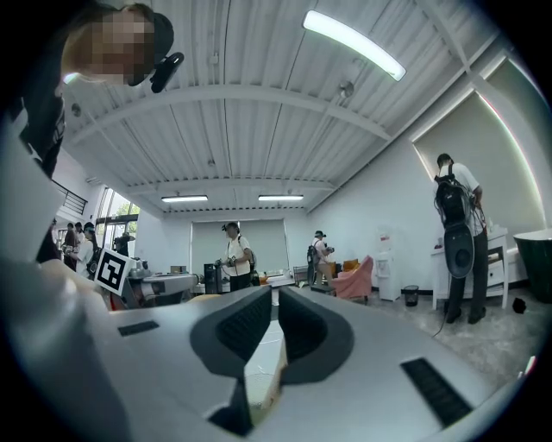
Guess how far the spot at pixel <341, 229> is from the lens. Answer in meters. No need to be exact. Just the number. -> 3.56
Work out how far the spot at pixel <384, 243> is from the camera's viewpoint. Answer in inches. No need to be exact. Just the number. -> 78
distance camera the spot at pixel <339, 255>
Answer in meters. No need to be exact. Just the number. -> 3.61
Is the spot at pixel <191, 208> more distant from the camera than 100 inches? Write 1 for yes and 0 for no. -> 1
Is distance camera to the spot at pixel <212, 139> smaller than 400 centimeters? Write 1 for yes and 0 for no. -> 1
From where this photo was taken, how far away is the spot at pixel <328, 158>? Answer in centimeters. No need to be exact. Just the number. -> 257
